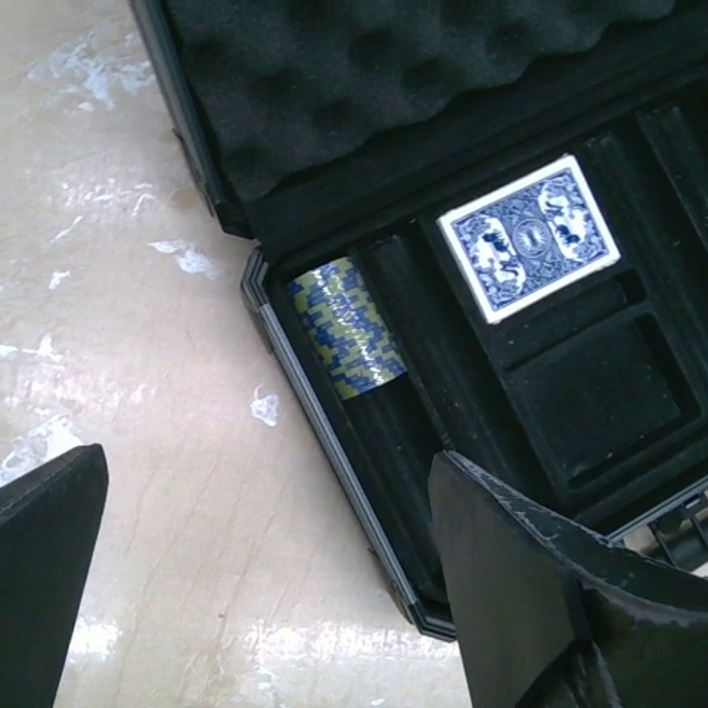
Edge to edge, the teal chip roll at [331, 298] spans 37 mm.
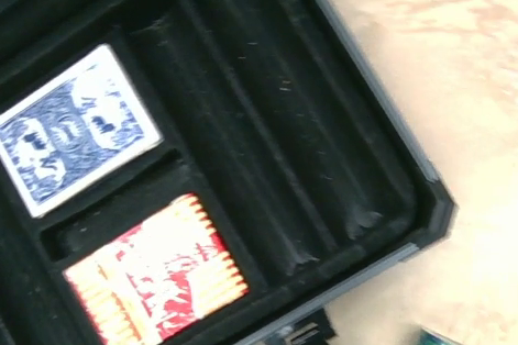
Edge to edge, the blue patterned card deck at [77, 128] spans 91 mm.
